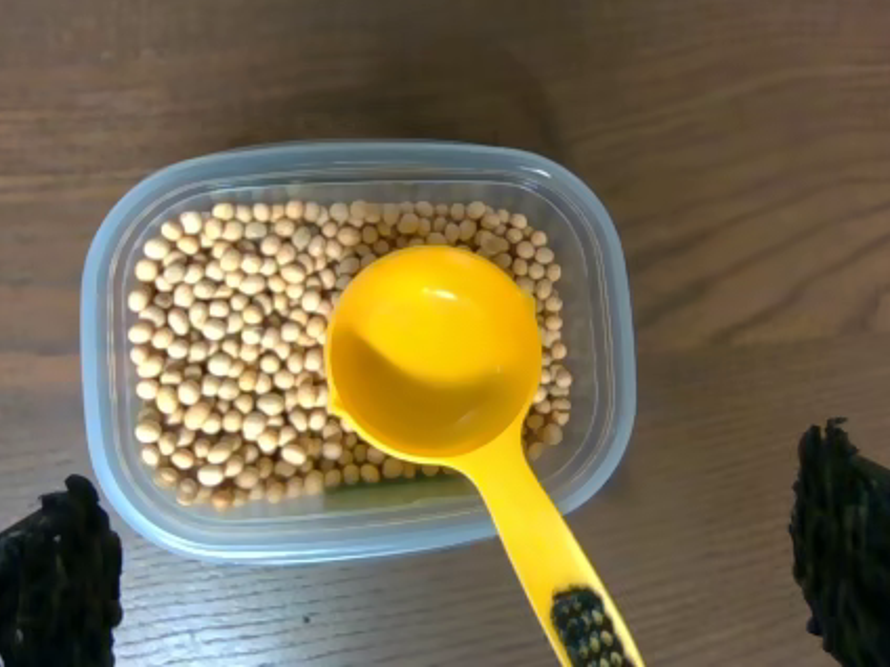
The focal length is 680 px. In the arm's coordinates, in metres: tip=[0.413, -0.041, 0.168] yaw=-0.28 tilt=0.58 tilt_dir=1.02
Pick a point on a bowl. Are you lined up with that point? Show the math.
Bowl: pixel (410, 517)
Where the gripper would land: (361, 444)
Offset right in the image ≈ 0.014 m
Offset up in the image ≈ -0.020 m
Image right, in the arm's axes = (cos(yaw), sin(yaw)) = (cos(-0.28), sin(-0.28)) = (0.961, -0.276)
Image up, in the arm's axes = (-sin(yaw), cos(yaw)) = (0.276, 0.961)
Move = offset right × image right + offset up × image up = 0.014 × (0.961, -0.276) + (-0.020) × (0.276, 0.961) = (0.008, -0.023) m
Target = tip + move = (0.413, -0.041) + (0.008, -0.023) = (0.421, -0.064) m
Distance to move = √(0.008² + (-0.023)²) = 0.024 m
Lined up (within 0.02 m)? 0.024 ≥ 0.02, so no
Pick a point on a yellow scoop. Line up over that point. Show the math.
Yellow scoop: pixel (433, 330)
Where the gripper would land: (361, 444)
Offset right in the image ≈ 0.021 m
Offset up in the image ≈ 0.036 m
Image right, in the arm's axes = (cos(yaw), sin(yaw)) = (cos(-0.28), sin(-0.28)) = (0.961, -0.276)
Image up, in the arm's axes = (-sin(yaw), cos(yaw)) = (0.276, 0.961)
Move = offset right × image right + offset up × image up = 0.021 × (0.961, -0.276) + 0.036 × (0.276, 0.961) = (0.030, 0.029) m
Target = tip + move = (0.413, -0.041) + (0.030, 0.029) = (0.443, -0.012) m
Distance to move = √(0.030² + 0.029²) = 0.042 m
Lined up already (within 0.02 m)? 0.042 ≥ 0.02, so no
